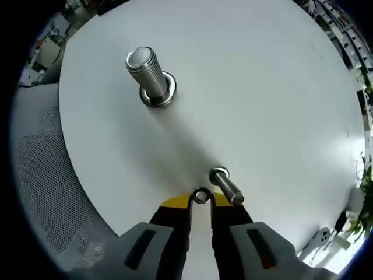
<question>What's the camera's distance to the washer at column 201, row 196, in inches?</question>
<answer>The camera is 4.8 inches from the washer at column 201, row 196.</answer>
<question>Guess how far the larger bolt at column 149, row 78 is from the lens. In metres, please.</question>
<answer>Maybe 0.073 metres.</answer>
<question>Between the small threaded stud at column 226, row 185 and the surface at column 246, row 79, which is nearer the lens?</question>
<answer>The closer one is the small threaded stud at column 226, row 185.</answer>
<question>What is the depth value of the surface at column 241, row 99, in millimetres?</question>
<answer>About 130 millimetres from the camera.</answer>
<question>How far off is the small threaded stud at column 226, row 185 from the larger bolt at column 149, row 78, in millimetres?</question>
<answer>Approximately 95 millimetres.</answer>
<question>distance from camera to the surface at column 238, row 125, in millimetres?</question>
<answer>I'd estimate 129 millimetres.</answer>
